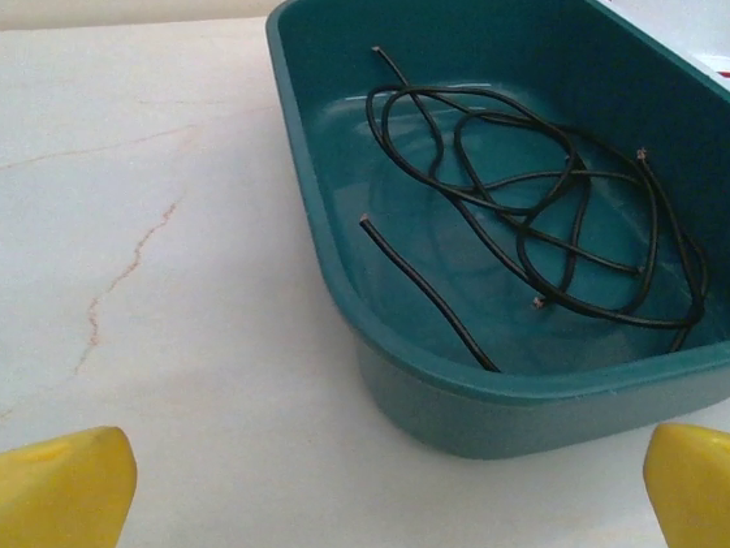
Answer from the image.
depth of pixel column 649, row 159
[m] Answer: 0.217 meters
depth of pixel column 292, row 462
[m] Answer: 0.161 meters
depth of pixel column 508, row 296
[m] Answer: 0.201 meters
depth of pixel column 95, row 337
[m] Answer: 0.194 meters
